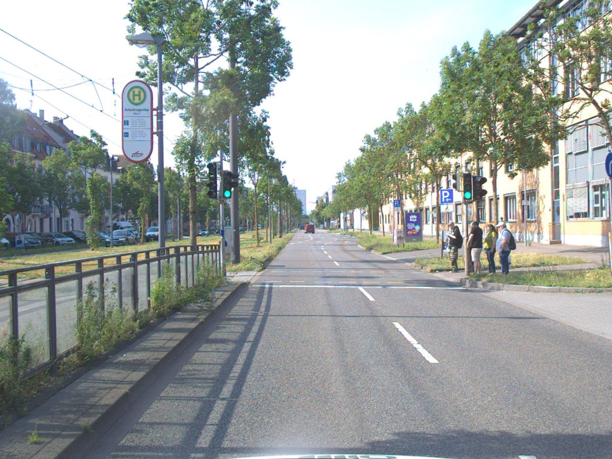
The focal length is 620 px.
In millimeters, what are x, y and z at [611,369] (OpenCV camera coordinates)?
(3418, 1490, 6862)

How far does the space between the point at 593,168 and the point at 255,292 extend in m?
24.7

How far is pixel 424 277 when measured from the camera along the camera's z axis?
1984cm

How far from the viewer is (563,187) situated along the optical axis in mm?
36157

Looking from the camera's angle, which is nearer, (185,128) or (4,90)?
(185,128)

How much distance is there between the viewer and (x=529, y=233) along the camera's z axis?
4177 centimetres

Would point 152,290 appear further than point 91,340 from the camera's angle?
Yes

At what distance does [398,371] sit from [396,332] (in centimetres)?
254

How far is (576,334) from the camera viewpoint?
9.14m

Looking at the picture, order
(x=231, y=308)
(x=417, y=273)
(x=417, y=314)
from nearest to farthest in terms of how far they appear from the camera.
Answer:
(x=417, y=314) < (x=231, y=308) < (x=417, y=273)

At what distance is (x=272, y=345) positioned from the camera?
27.1 ft

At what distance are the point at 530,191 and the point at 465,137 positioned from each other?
50.9 ft

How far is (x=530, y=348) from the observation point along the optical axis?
26.8 ft

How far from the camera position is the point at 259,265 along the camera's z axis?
76.2ft

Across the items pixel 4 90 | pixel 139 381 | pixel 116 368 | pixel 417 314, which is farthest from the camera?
pixel 4 90

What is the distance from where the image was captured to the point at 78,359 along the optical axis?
6030 mm

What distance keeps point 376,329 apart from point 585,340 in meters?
2.99

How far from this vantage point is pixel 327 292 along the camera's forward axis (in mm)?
14865

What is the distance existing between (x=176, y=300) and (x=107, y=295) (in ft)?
11.9

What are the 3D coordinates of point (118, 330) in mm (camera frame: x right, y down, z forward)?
(-1964, 1010, 6513)

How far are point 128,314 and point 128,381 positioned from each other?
110 cm

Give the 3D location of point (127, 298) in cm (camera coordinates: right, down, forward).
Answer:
(-228, 85, 794)
